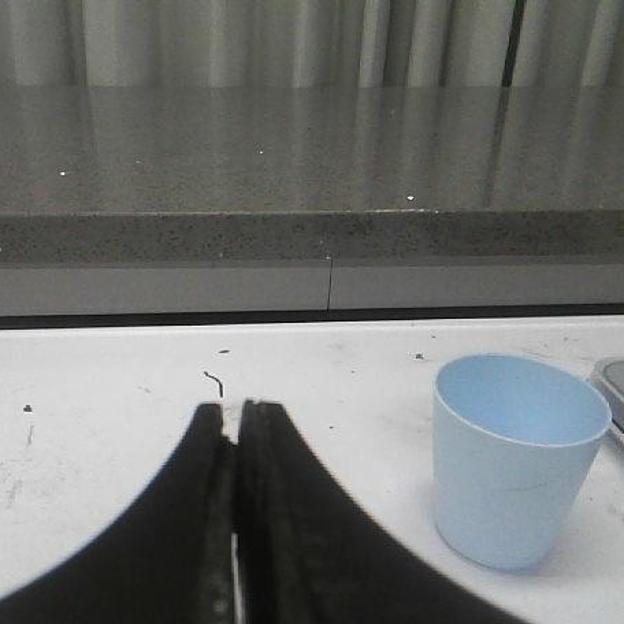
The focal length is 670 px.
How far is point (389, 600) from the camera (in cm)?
6.4
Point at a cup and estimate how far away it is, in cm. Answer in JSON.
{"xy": [516, 459], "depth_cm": 28.3}
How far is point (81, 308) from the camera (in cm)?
54.9
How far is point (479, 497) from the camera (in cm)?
30.5
